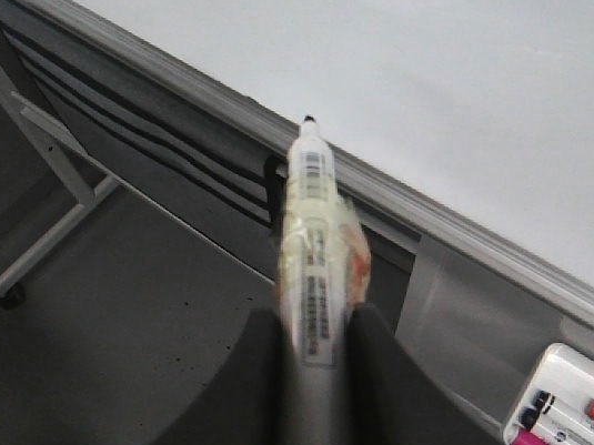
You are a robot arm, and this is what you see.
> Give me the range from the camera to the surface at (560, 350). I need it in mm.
about 386 millimeters
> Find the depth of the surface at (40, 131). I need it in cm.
about 100.8 centimeters
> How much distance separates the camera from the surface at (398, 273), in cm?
about 48.7 centimeters
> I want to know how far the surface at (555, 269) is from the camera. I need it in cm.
about 27.3 centimeters
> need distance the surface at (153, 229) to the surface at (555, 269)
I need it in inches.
about 43.4 inches
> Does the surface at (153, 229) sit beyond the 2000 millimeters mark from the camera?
nope
